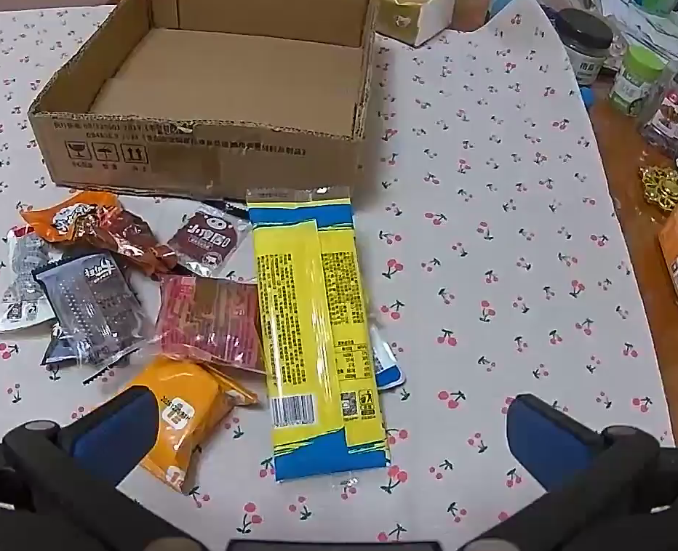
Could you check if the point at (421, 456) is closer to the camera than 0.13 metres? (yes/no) no
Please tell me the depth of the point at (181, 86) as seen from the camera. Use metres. 0.476
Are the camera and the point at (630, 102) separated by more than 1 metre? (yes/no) no
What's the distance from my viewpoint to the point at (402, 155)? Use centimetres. 46.6
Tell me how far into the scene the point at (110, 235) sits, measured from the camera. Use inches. 13.5
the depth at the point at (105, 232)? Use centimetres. 34.5
